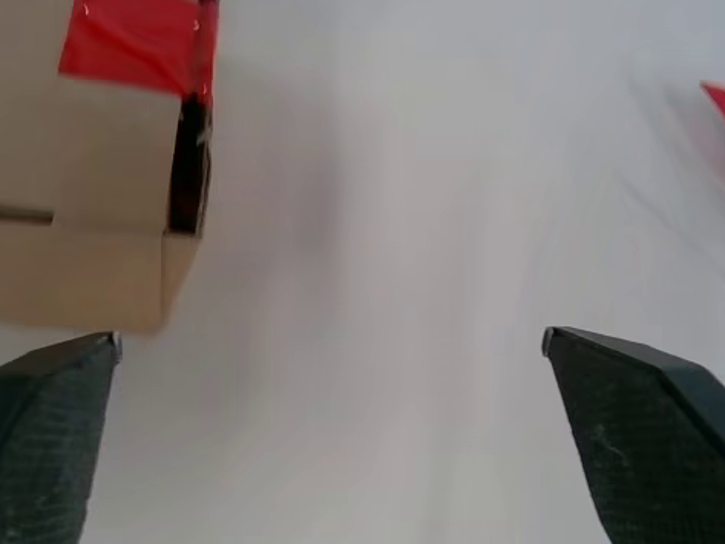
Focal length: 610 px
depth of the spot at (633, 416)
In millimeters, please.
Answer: 78 millimetres
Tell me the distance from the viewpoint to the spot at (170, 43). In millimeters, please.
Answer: 189 millimetres
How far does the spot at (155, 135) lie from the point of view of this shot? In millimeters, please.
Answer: 169 millimetres
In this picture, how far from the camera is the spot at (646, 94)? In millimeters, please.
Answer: 357 millimetres
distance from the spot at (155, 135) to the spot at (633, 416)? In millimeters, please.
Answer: 141 millimetres
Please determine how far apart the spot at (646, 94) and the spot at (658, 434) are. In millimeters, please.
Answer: 330 millimetres
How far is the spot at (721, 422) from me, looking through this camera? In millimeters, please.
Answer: 68 millimetres
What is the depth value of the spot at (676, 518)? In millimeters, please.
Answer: 70 millimetres
